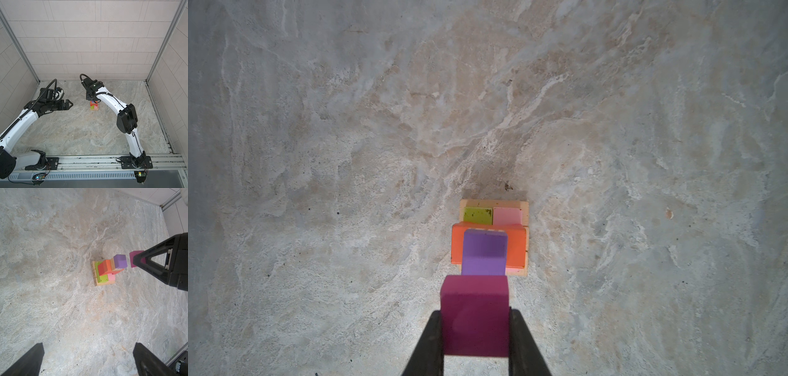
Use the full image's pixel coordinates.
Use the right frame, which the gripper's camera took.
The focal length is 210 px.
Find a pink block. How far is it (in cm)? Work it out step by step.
Position in the image: (507, 215)
Edges: (493, 216), (522, 216)
Apparent span = 522 - 493 = 29 px
Real span ≈ 2.9 cm
Distance from the camera = focal length · real span / apparent span = 210 · 2.9 / 29 = 21.0 cm
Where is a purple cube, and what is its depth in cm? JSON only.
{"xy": [484, 252], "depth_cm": 14.1}
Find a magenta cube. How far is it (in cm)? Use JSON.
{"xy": [475, 299], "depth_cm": 9.0}
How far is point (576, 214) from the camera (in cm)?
23.5
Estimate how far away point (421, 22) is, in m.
0.246
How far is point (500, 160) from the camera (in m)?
0.241
